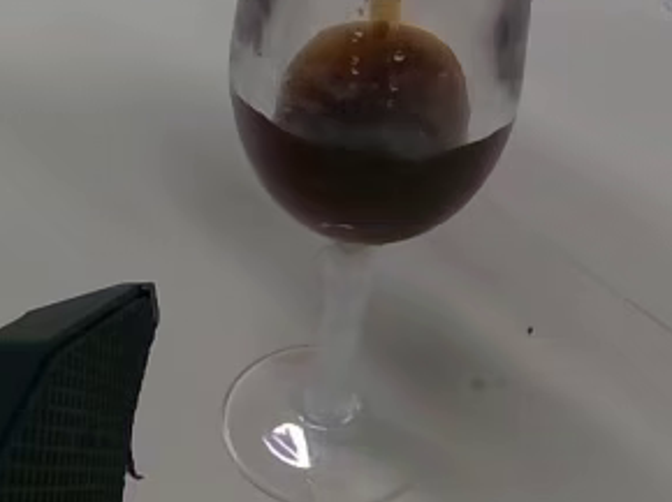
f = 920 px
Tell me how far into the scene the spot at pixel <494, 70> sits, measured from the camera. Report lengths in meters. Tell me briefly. Looking through the camera, the spot at pixel <494, 70> is about 0.201m away.
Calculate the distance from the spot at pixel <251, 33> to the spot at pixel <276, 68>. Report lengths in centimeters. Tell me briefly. The spot at pixel <251, 33> and the spot at pixel <276, 68> are 1.1cm apart.
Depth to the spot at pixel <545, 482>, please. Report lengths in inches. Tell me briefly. The spot at pixel <545, 482> appears at a camera distance of 11.3in.
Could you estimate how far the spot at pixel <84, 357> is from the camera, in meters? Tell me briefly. The camera is separated from the spot at pixel <84, 357> by 0.082m.
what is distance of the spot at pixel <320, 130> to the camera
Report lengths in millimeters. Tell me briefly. The distance from the camera to the spot at pixel <320, 130> is 197mm.
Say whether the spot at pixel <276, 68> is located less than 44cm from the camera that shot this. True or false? True.
